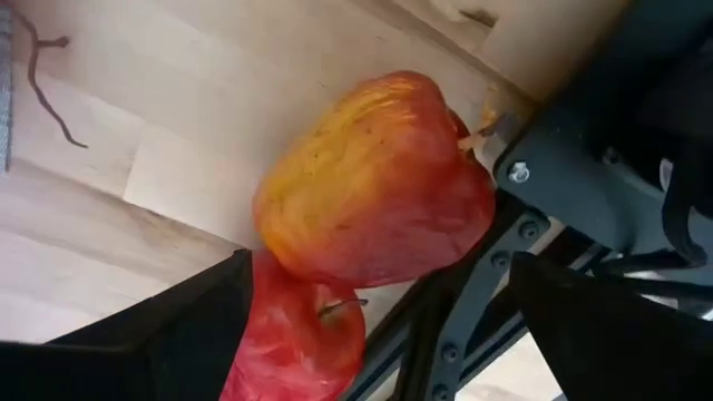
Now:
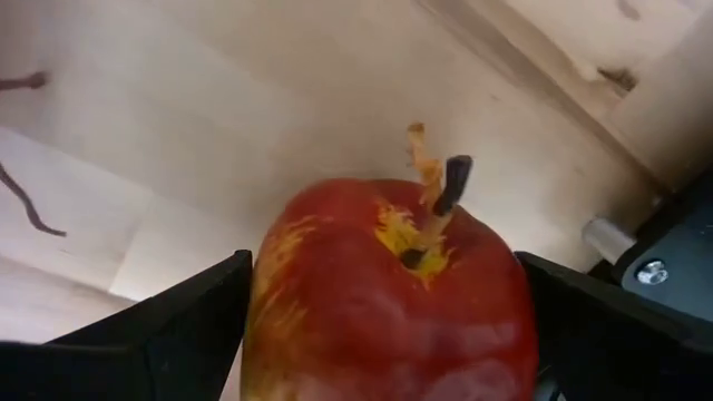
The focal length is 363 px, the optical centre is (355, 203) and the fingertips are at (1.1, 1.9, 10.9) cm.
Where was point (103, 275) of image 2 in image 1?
[117, 186]
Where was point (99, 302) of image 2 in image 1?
[118, 208]
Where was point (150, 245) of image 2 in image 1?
[149, 163]
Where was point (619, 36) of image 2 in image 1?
out of view
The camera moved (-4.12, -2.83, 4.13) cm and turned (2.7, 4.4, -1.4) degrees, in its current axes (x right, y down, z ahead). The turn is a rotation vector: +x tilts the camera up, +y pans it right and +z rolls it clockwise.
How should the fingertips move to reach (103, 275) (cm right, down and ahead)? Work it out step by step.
Match in image 1: (117, 186)
Lens distortion: small
With the camera's turn undone = (117, 186) rotated by (-2.7, -4.4, 1.4) degrees = (76, 196)
Shift in y = 196 - 275 = -79 px
Pixels from centre = 196 - 203 = -7 px
Depth = (focal length · move down - pixels from centre · move ahead) / shift = (363 · (-2.83) - (-7) · 4.13) / (-79) = (-1027.29 - (-28.91)) / (-79) = -998.38 / (-79) = 12.6 cm
Right of the camera = (x - centre x) · depth / focal length = (103 - 355) · 12.6 / 363 = -8.7 cm
Down from the camera = (y - centre y) · depth / focal length = (275 - 203) · 12.6 / 363 = 2.5 cm
From the fingertips = (right, down, depth) - fingertips = (-8.7, 2.5, 12.6) - (1.1, 1.9, 10.9) = (-9.8, 0.6, 1.7) cm
If I closed now, would that point be between the fingertips? no
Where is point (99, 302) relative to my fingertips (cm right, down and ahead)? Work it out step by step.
Match in image 1: (118, 208)
Lens distortion: small
With the camera's turn undone = (118, 208) rotated by (-2.7, -4.4, 1.4) degrees = (75, 219)
Shift in y = 219 - 302 = -83 px
Pixels from centre = 219 - 203 = 16 px
Depth = (focal length · move down - pixels from centre · move ahead) / shift = (363 · (-2.83) - 16 · 4.13) / (-83) = (-1027.29 - 66.08) / (-83) = -1093.37 / (-83) = 13.2 cm
Right of the camera = (x - centre x) · depth / focal length = (99 - 355) · 13.2 / 363 = -9.3 cm
Down from the camera = (y - centre y) · depth / focal length = (302 - 203) · 13.2 / 363 = 3.6 cm
From the fingertips = (right, down, depth) - fingertips = (-9.3, 3.6, 13.2) - (1.1, 1.9, 10.9) = (-10.4, 1.7, 2.3) cm
If I closed now, would that point be between the fingertips? no
